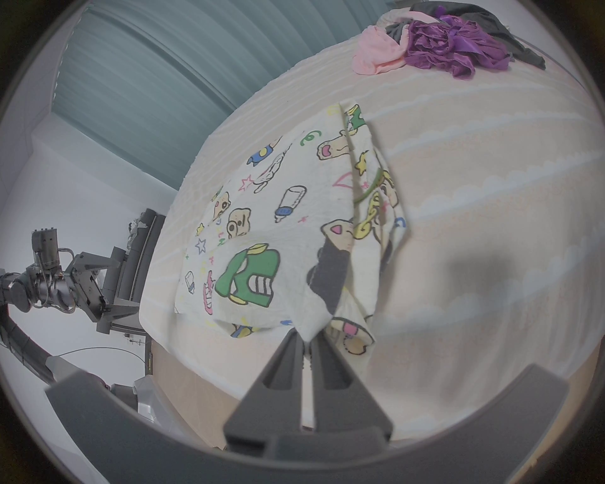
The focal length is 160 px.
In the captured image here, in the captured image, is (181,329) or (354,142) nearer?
(354,142)

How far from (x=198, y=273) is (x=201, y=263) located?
13mm

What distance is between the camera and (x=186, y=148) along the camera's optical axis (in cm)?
142.7

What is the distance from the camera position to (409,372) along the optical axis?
0.074 metres

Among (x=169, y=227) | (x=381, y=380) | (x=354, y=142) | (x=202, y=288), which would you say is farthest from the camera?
(x=169, y=227)

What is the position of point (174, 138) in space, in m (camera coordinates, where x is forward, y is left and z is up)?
(1.285, 1.364, 1.113)

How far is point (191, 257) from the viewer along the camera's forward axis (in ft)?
0.660

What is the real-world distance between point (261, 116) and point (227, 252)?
1.692 ft

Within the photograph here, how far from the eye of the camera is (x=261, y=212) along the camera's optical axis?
149 mm

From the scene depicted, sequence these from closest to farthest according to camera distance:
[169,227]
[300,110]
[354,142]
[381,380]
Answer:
[381,380]
[354,142]
[300,110]
[169,227]

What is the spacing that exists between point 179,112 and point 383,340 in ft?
6.649

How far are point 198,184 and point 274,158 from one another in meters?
0.532

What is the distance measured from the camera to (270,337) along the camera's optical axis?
13.7 centimetres

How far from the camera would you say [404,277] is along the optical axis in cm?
9.9

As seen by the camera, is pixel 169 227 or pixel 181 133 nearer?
pixel 169 227

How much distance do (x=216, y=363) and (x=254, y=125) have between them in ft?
1.907

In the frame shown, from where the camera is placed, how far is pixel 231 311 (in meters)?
0.114

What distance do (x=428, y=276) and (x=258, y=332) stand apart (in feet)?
0.503

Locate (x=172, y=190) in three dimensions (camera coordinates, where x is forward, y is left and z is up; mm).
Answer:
(1937, 1895, 762)

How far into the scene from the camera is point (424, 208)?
4.17 inches

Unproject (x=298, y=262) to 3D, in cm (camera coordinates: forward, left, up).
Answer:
(10.0, 0.2, -1.2)

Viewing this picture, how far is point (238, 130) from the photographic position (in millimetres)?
527

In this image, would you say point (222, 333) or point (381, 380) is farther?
point (222, 333)
